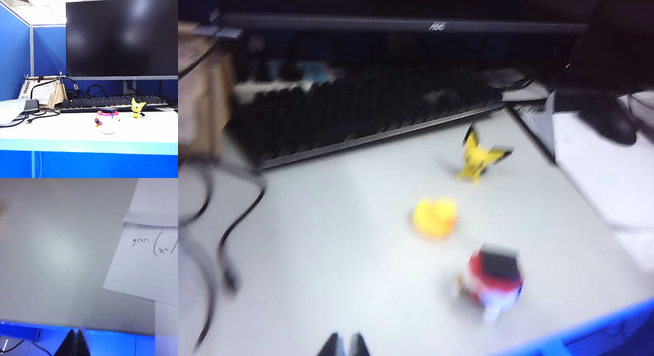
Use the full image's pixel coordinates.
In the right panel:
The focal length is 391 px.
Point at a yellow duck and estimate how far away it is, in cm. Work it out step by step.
Location: (435, 218)
Edges: (411, 218), (457, 218)
Span in the image = 457 - 411 = 46 px
True span ~ 5.4 cm
Distance from the camera = focal length * true span / span in the image = 391 * 5.4 / 46 = 45.9 cm
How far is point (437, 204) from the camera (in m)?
0.443
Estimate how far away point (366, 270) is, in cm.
39.9
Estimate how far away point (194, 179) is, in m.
0.465
